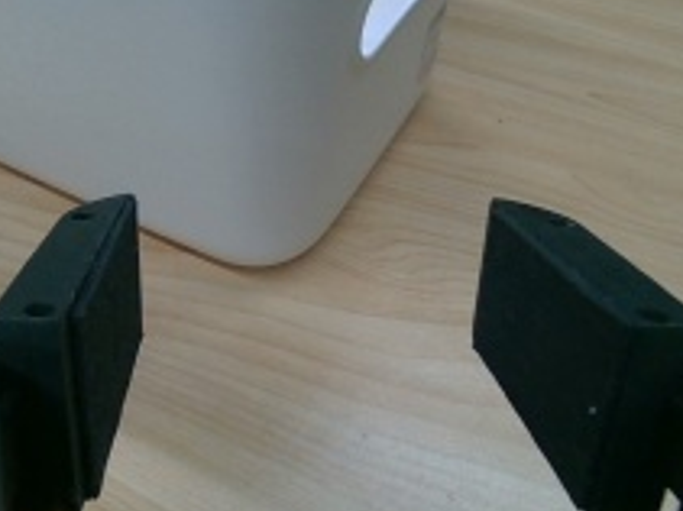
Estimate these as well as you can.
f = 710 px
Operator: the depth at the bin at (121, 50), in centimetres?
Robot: approximately 20.6 cm
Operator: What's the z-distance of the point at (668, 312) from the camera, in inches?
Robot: approximately 3.0 in
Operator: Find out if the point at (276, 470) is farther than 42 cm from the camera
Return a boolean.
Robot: false
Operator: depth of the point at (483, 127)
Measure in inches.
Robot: approximately 13.6 in
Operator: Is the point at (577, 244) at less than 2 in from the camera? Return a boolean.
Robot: false
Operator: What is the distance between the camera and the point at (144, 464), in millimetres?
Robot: approximately 232 mm
